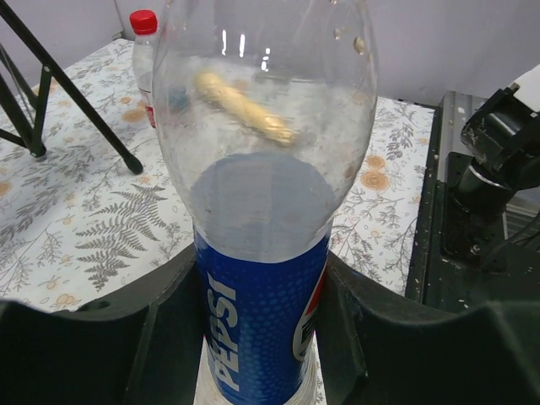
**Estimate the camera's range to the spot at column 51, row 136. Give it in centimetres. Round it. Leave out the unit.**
52

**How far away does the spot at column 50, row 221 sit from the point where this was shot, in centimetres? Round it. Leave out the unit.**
40

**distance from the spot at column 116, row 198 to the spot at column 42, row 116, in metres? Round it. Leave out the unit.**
0.13

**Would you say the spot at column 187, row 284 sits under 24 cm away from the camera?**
Yes.

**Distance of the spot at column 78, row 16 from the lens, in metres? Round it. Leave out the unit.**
0.68

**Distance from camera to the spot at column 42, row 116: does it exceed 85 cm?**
No.

